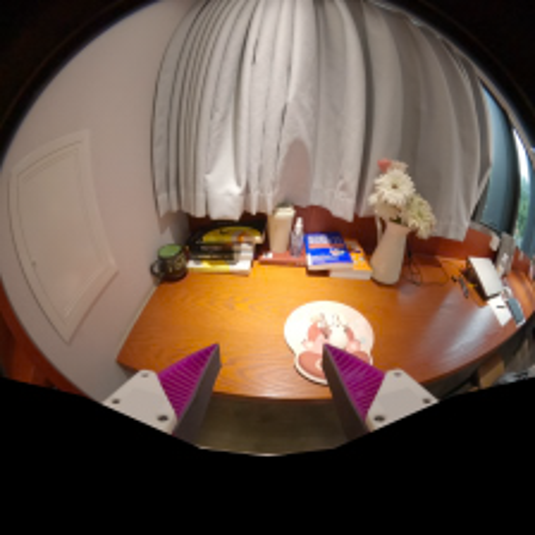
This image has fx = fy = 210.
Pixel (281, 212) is 178 mm above the table.
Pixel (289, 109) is 495 mm above the table.
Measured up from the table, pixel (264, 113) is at 479 mm.
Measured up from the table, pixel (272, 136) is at 412 mm.
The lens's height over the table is 414 mm.
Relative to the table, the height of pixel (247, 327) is 0 mm.
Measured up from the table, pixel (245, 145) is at 390 mm.
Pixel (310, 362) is 19 mm above the table.
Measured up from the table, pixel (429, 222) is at 258 mm.
